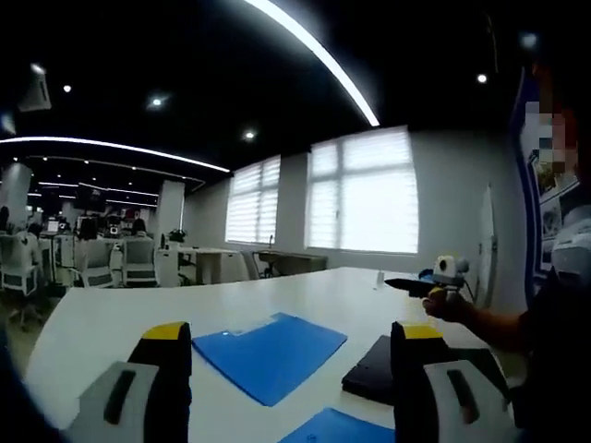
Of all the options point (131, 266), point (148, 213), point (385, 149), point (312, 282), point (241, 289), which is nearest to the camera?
point (241, 289)

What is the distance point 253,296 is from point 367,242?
80.79 inches

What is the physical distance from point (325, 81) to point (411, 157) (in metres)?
1.496

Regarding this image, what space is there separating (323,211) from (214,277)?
7.448ft

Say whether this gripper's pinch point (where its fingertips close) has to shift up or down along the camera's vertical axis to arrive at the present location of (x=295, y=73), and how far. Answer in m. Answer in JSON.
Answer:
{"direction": "up", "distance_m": 2.026}

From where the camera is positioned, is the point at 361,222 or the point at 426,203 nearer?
the point at 426,203

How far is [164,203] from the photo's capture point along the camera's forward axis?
486.4cm

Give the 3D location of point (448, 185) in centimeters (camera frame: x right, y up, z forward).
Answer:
(191.4, 60.2, 178.7)

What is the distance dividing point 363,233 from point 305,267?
94.7cm

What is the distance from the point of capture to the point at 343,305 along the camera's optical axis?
0.740 metres

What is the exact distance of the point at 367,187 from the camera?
8.267ft

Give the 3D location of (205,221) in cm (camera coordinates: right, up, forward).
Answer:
(-262.0, 38.1, 543.4)

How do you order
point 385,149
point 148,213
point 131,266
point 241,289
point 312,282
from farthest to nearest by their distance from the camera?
point 148,213, point 385,149, point 131,266, point 312,282, point 241,289

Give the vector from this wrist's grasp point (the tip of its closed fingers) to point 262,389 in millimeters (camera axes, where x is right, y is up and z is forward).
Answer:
(-47, -204, 119)

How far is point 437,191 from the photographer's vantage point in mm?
1891

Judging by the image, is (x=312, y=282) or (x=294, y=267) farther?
(x=294, y=267)

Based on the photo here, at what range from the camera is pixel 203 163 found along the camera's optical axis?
3760mm

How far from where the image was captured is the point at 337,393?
0.242 meters

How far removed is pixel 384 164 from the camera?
2355 millimetres

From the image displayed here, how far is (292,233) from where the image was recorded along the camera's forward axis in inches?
128.64

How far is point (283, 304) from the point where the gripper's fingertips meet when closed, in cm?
65.9

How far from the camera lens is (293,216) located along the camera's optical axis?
3279mm

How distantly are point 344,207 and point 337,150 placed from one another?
93.5 cm

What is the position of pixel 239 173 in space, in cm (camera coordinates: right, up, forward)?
(-131.2, 151.5, 451.3)

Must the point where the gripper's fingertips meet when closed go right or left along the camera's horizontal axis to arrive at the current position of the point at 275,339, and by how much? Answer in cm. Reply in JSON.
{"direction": "left", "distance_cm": 4.0}

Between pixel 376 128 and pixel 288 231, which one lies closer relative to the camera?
pixel 376 128

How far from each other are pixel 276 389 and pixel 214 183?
582.4 cm
